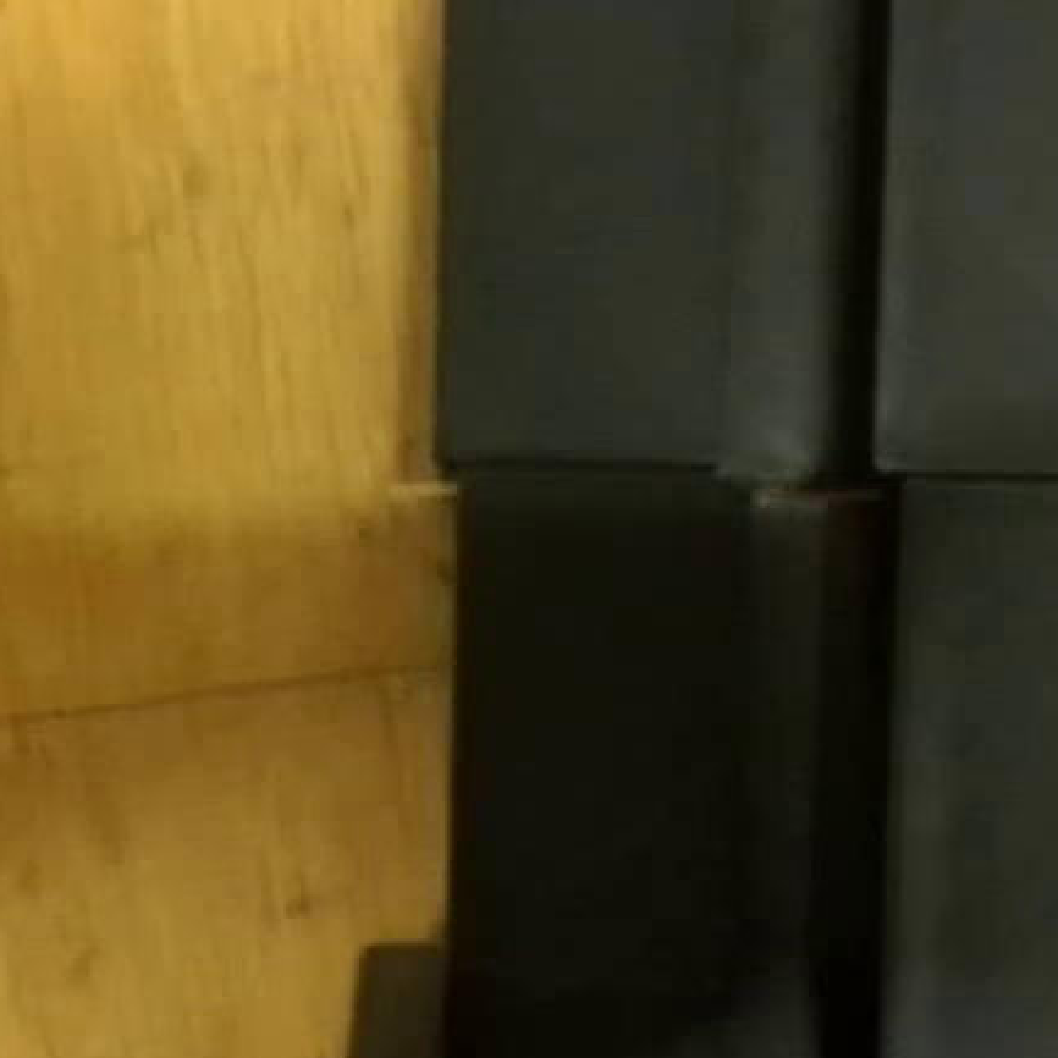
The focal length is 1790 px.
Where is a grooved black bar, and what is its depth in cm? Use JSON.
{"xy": [658, 20], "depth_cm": 14.3}
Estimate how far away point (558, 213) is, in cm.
14.4
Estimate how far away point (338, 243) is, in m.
0.169
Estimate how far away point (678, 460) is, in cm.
14.3
